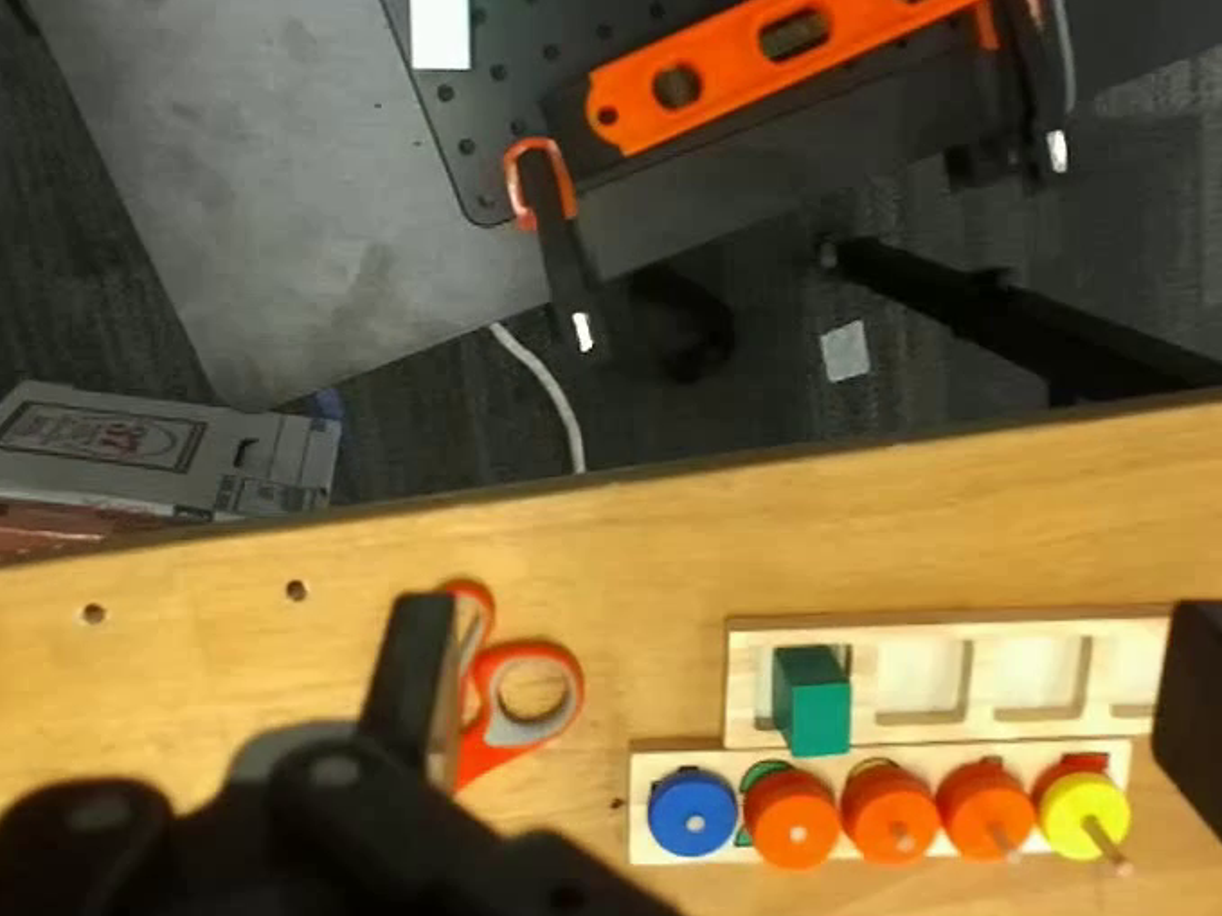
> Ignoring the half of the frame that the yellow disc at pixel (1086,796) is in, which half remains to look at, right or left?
Left
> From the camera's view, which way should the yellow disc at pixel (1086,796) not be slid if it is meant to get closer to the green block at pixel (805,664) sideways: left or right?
Right
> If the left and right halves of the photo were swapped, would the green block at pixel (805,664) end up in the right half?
No
